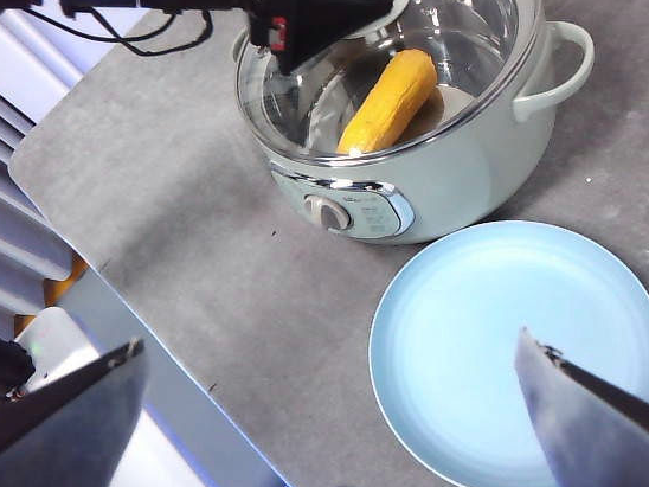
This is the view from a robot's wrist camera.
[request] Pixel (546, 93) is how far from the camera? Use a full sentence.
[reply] The z-distance from the camera to pixel (546, 93) is 13.4 in.
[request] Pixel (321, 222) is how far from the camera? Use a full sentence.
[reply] The z-distance from the camera to pixel (321, 222) is 16.4 in.
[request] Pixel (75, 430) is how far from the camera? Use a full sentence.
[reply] The z-distance from the camera to pixel (75, 430) is 3.9 in.
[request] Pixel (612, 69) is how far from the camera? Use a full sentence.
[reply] The z-distance from the camera to pixel (612, 69) is 18.6 in.
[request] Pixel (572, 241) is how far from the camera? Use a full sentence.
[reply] The z-distance from the camera to pixel (572, 241) is 15.5 in.
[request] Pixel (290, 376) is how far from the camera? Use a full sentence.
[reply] The z-distance from the camera to pixel (290, 376) is 17.8 in.
